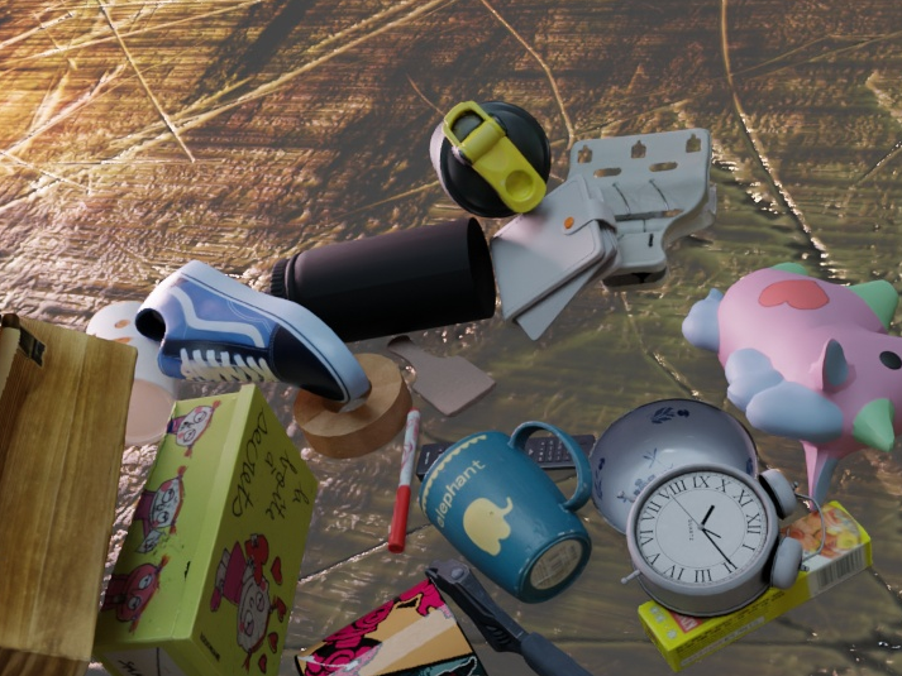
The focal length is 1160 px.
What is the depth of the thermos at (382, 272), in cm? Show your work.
Opposite edges: (270, 293), (489, 250)
Real span parallel to the image plane ~ 19.2 cm
Apparent span = sqrt((489 - 270)**2 + (293 - 250)**2) = 223 px
Depth = focal length * real span / apparent span = 1160 * 19.2 / 223 = 99.9 cm
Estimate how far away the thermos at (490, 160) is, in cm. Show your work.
Opposite edges: (430, 158), (551, 158)
Real span parallel to the image plane ~ 10.7 cm
Apparent span = 551 - 430 = 121 px
Depth = focal length * real span / apparent span = 1160 * 10.7 / 121 = 102.6 cm
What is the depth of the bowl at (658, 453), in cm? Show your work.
Opposite edges: (592, 497), (750, 433)
Real span parallel to the image plane ~ 11.6 cm
Apparent span = sqrt((750 - 592)**2 + (497 - 433)**2) = 170 px
Depth = focal length * real span / apparent span = 1160 * 11.6 / 170 = 79.2 cm
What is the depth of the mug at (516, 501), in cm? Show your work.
Opposite edges: (528, 421), (528, 603)
Real span parallel to the image plane ~ 12.3 cm
Apparent span = 603 - 421 = 182 px
Depth = focal length * real span / apparent span = 1160 * 12.3 / 182 = 78.4 cm
